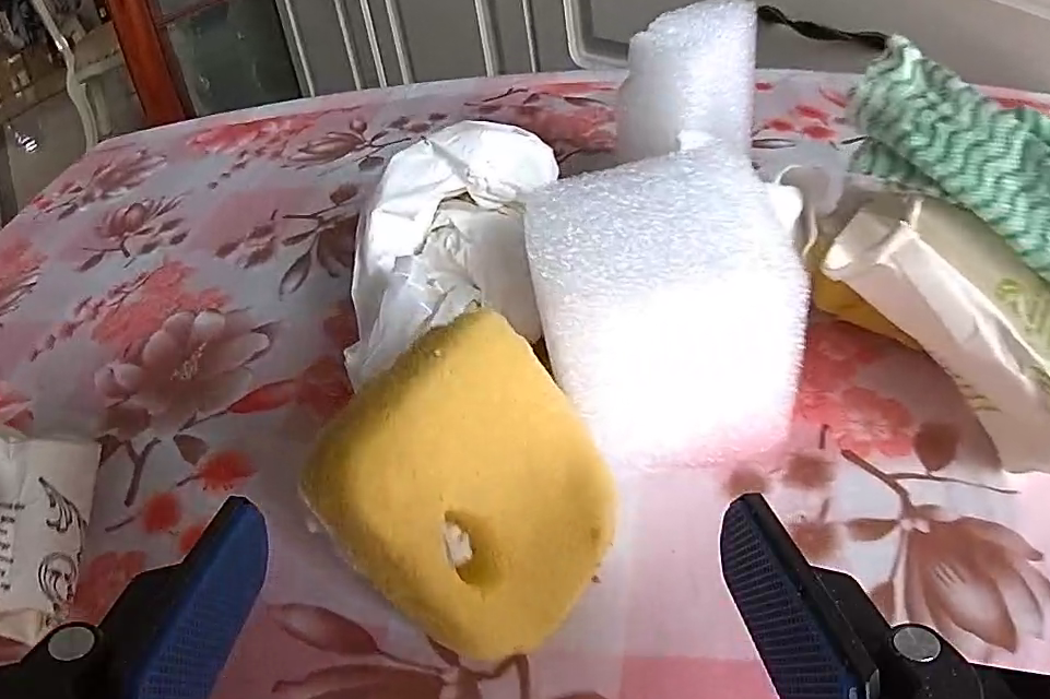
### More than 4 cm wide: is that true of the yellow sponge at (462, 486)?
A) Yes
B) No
A

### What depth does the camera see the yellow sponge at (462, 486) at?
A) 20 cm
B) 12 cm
B

